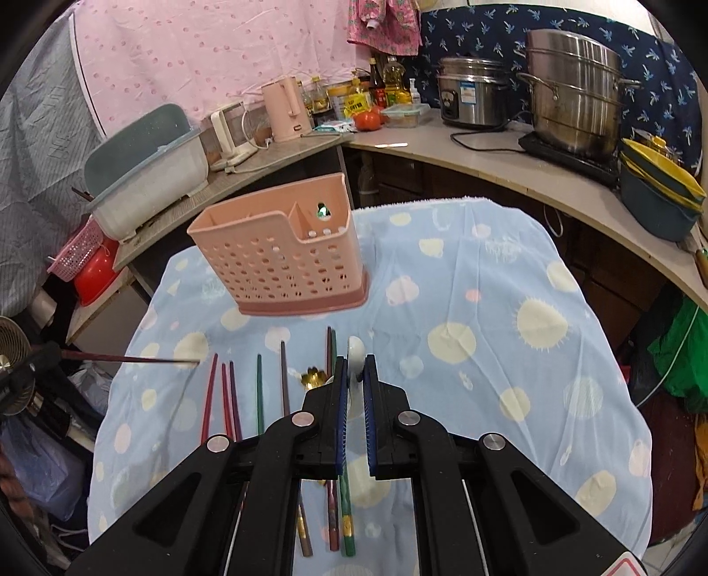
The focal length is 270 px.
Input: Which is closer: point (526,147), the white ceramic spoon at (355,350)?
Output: Should be the white ceramic spoon at (355,350).
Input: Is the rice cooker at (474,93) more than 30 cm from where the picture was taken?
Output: Yes
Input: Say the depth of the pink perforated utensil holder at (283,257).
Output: Roughly 28.9 cm.
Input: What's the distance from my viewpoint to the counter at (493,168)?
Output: It's about 50.2 cm away.
